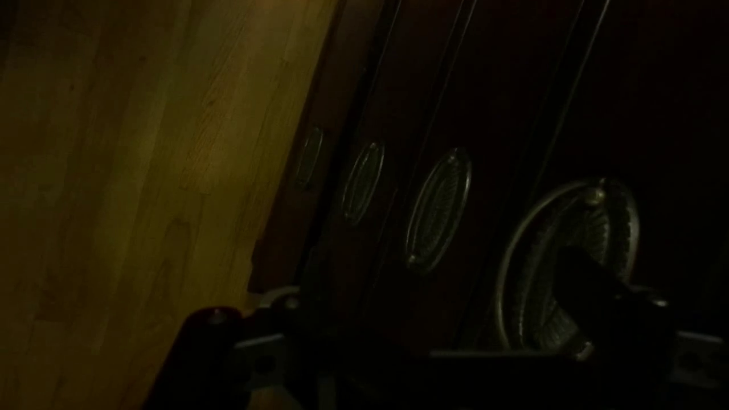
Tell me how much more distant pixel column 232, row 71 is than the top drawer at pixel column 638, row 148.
About 60.7 centimetres.

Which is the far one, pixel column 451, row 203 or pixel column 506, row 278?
Pixel column 451, row 203.

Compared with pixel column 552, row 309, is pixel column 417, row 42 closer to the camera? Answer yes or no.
No.

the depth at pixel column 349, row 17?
About 65.2 centimetres.

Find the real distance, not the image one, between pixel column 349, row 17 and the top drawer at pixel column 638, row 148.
About 55.1 centimetres.

